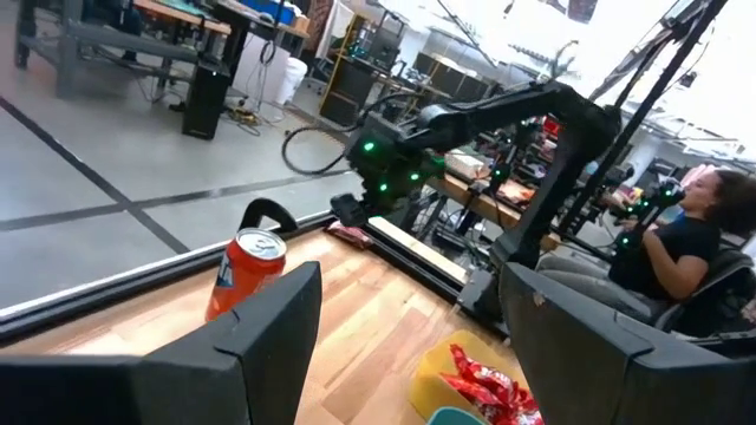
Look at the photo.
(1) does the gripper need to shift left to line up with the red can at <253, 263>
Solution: yes
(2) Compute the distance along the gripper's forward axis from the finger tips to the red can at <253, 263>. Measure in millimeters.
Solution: 259
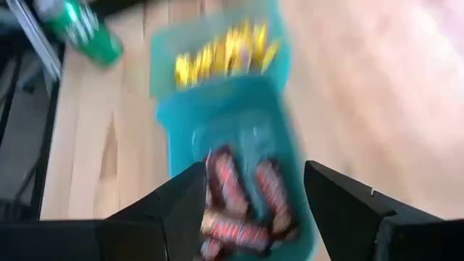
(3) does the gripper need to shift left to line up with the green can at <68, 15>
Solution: yes
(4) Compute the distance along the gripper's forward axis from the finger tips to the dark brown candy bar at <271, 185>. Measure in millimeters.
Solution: 136
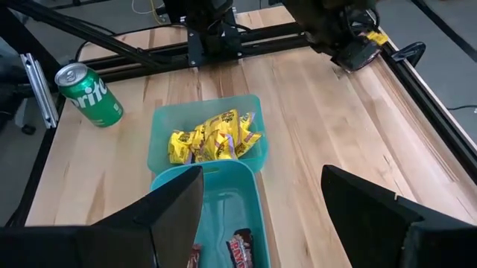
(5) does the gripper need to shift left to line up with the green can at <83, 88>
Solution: yes
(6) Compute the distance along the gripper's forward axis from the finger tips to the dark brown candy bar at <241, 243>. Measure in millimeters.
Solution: 169
